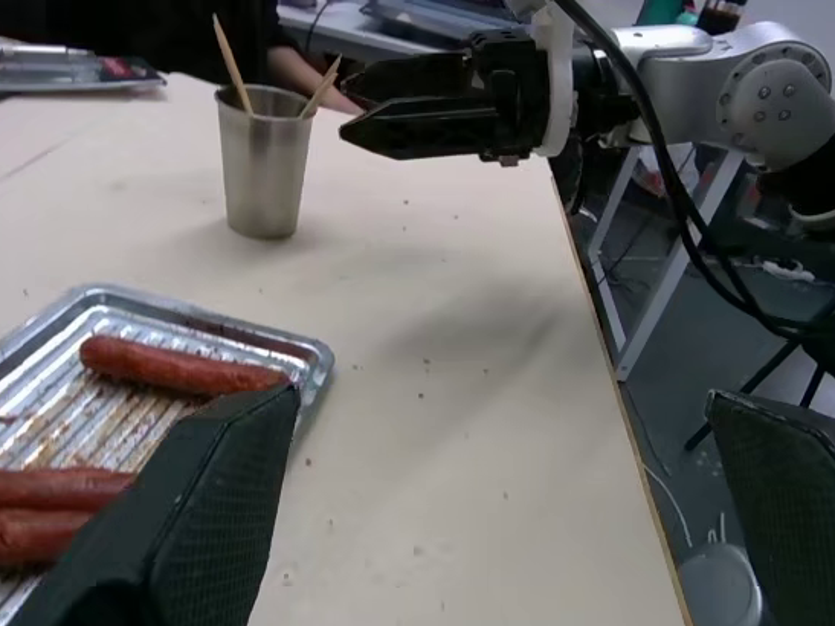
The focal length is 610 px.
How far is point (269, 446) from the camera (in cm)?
8.6
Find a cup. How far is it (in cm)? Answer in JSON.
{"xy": [266, 159], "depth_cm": 39.2}
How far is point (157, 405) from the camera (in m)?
0.267
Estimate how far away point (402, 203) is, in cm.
50.2
